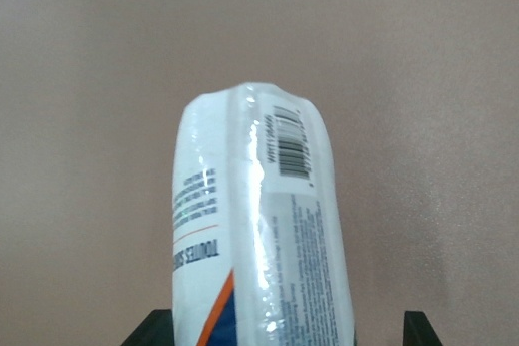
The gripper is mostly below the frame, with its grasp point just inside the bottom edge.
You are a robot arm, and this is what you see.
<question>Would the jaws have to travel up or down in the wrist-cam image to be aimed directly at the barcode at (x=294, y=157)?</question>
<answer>up</answer>
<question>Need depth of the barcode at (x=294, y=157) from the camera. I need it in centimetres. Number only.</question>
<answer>14.5</answer>
